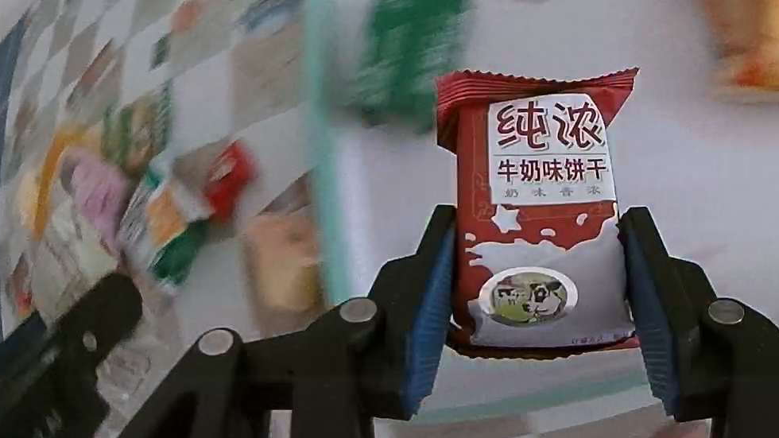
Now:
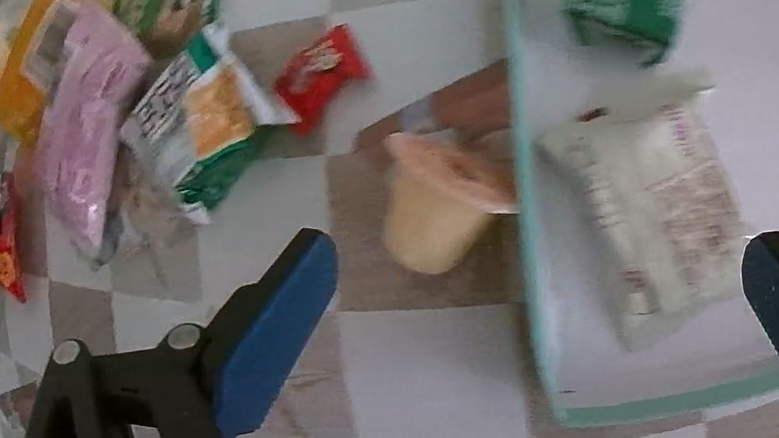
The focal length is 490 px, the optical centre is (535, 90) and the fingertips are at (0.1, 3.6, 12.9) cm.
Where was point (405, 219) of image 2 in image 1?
[262, 277]
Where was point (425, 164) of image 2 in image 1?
[266, 238]
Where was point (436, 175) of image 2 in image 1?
[270, 245]
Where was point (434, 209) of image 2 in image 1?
[273, 268]
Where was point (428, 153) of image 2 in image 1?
[275, 229]
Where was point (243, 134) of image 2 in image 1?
[180, 230]
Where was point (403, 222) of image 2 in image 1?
[264, 277]
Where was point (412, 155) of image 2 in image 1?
[260, 233]
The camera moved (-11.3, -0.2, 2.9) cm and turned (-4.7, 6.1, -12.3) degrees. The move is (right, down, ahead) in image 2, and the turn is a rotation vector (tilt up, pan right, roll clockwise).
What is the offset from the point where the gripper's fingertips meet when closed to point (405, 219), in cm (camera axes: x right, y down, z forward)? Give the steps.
In image 1: (262, 277)
Lens distortion: too large to triangulate
Depth by eye ≈ 14.6 cm
Right of the camera ≈ -4.1 cm
Down from the camera ≈ 4.0 cm
Offset = (right, down, depth) - fingertips = (-4.1, 4.0, 14.6) - (0.1, 3.6, 12.9) = (-4.2, 0.4, 1.7) cm
Between the fingers? no
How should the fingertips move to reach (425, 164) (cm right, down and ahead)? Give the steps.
In image 1: (266, 238)
Lens distortion: too large to triangulate
Depth by eye ≈ 14.4 cm
Right of the camera = (x - centre x) * depth / focal length = (425 - 535) * 14.4 / 490 = -3.2 cm
Down from the camera = (y - centre y) * depth / focal length = (164 - 90) * 14.4 / 490 = 2.2 cm
Offset = (right, down, depth) - fingertips = (-3.2, 2.2, 14.4) - (0.1, 3.6, 12.9) = (-3.3, -1.4, 1.5) cm
Between the fingers? no
